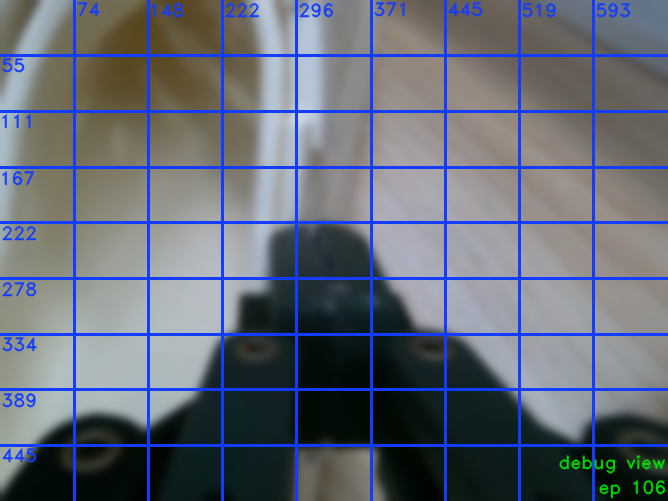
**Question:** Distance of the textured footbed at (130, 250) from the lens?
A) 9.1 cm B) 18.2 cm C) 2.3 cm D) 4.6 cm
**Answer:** B

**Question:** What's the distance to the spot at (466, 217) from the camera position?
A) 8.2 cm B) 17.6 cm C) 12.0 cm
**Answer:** B

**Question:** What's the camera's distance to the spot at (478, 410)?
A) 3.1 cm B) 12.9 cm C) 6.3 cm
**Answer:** C

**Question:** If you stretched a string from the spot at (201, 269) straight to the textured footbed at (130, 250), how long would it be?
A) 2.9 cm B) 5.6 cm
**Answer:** A

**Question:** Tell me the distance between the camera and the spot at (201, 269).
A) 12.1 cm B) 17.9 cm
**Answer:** B

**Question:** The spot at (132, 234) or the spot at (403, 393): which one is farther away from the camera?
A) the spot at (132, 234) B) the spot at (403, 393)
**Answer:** A

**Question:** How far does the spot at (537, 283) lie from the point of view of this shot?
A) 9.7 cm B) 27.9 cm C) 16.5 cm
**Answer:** C

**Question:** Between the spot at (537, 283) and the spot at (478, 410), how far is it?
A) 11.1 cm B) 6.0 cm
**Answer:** A

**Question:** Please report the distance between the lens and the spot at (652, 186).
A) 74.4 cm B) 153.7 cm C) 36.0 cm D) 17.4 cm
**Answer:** D

